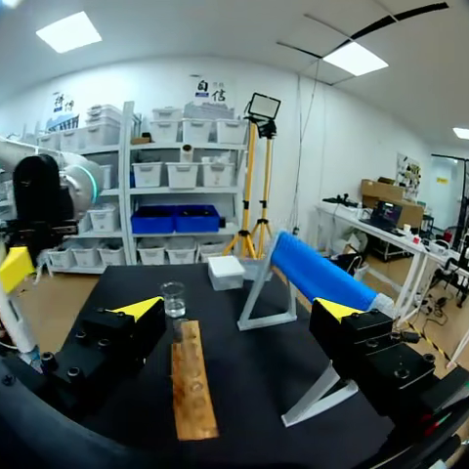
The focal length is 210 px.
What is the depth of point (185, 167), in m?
1.68
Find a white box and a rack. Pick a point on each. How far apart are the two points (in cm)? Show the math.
White box: pixel (227, 272), depth ≈ 66.0 cm
Rack: pixel (191, 383), depth ≈ 24.8 cm
Offset in the image plane ≈ 10.5 cm
Depth offset = 66.0 - 24.8 = 41.2 cm
Total distance = √(offset in the image plane² + depth offset²) = √(10.5² + 41.2²) = 42.5 cm
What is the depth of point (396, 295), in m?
1.76
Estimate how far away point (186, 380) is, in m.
0.25
